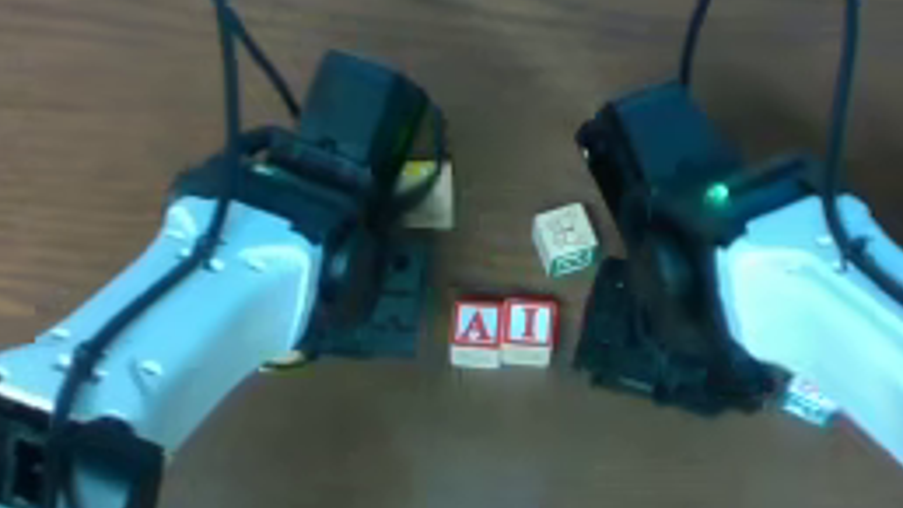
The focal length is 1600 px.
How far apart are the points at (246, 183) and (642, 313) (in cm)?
23.0
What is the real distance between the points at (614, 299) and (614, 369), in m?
0.039
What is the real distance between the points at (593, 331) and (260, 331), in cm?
26.2
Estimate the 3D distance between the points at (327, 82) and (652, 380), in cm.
23.7
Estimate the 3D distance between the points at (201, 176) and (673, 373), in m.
0.278
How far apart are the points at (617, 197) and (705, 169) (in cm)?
4.9
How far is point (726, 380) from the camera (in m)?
0.852
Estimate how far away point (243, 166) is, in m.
0.694
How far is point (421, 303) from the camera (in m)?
0.857
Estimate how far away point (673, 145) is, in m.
0.745
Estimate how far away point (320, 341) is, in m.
0.859
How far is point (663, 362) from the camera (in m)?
0.822
